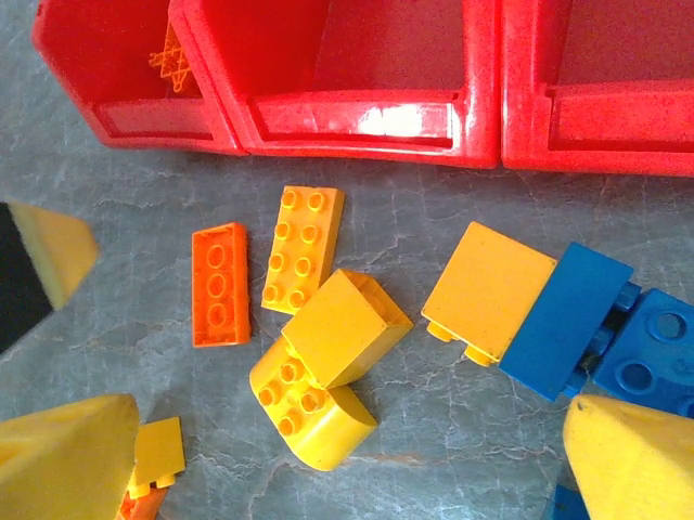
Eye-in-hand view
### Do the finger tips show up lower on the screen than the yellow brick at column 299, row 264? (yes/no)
Yes.

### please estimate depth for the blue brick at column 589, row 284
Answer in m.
0.13 metres.

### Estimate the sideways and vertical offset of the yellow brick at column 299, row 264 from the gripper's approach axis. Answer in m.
Left: 0.03 metres, down: 0.02 metres.

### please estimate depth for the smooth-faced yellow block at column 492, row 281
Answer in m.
0.14 metres.

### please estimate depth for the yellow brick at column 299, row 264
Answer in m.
0.20 metres.

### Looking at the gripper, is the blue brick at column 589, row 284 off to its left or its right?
Right.

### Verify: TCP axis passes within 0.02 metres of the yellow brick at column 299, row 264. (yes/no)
No.

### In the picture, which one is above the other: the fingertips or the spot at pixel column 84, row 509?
The fingertips.

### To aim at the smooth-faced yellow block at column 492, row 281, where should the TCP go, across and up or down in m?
Right: 0.05 metres, up: 0.00 metres.

